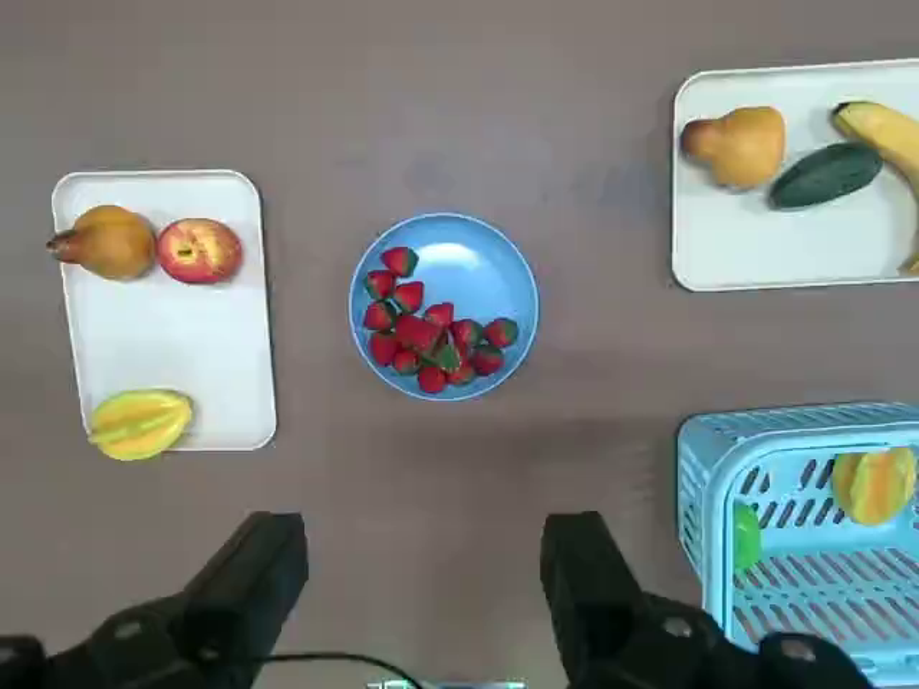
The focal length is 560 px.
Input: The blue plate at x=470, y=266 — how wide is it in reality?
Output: 19.8 cm
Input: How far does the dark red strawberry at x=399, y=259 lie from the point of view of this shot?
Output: 56.7 cm
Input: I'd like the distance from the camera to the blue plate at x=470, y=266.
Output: 59.2 cm
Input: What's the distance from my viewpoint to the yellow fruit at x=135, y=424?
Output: 57.5 cm
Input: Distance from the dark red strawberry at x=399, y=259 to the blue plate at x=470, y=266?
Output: 7.6 cm
